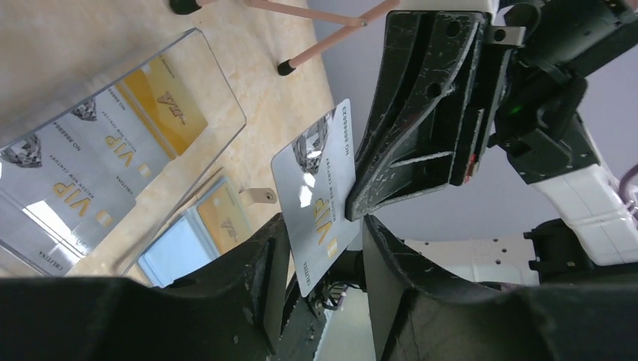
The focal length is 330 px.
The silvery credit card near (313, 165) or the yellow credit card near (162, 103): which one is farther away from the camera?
yellow credit card
